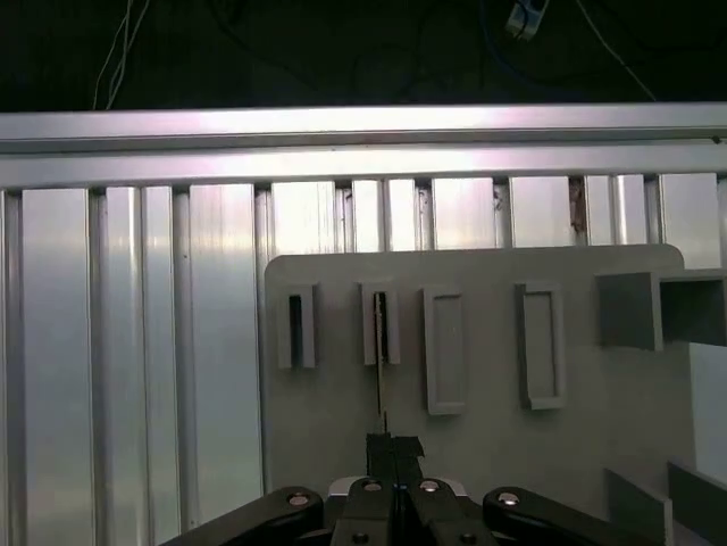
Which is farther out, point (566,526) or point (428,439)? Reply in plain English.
Point (428,439) is further.

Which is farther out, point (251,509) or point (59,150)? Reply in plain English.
Point (59,150) is further.

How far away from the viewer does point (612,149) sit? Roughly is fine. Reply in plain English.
Roughly 0.23 m from the viewpoint.

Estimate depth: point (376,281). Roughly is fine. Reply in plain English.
It's 0.21 m away.

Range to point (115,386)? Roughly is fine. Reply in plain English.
The camera is 0.21 m from point (115,386).

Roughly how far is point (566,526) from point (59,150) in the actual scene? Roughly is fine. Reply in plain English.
I get 0.26 m.

